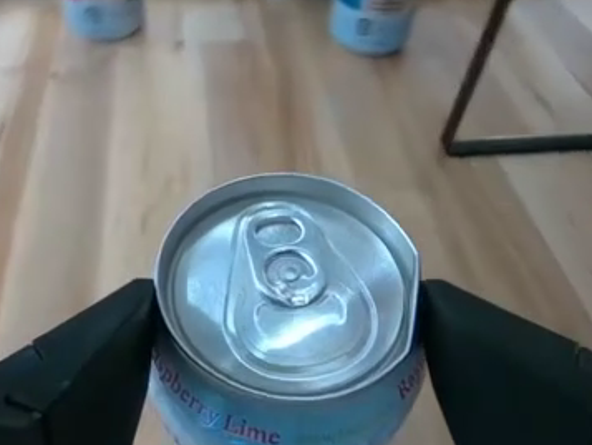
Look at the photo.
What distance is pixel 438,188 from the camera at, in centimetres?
30.4 cm
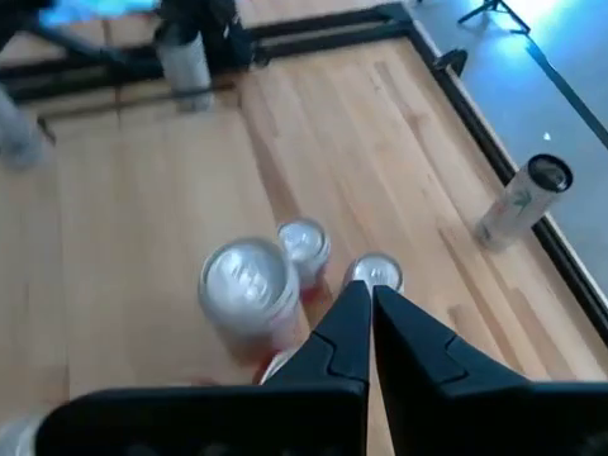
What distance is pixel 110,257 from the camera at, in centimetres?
39.7 cm
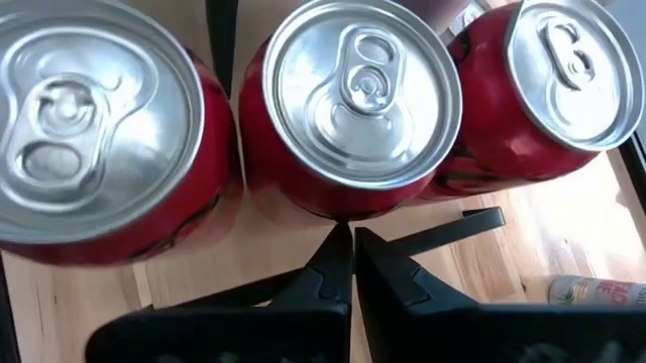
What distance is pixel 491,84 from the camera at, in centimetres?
10.1 cm
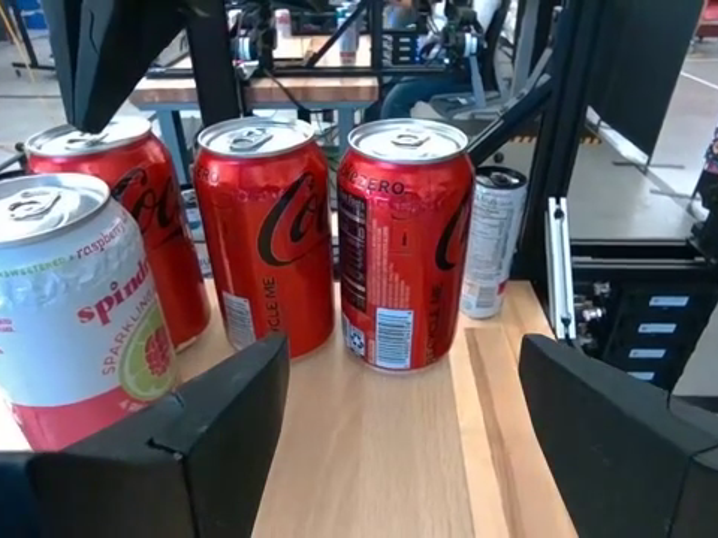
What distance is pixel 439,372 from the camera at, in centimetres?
26.5 cm
